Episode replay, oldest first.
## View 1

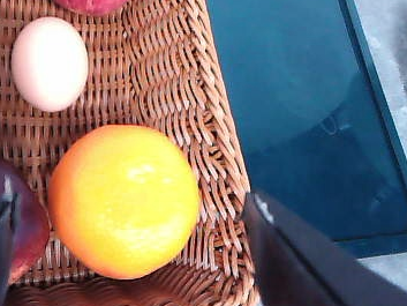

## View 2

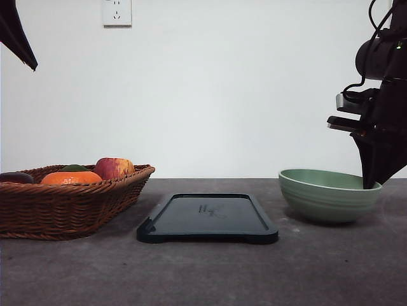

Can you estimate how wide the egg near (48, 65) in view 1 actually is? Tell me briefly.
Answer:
I'd estimate 4.3 cm.
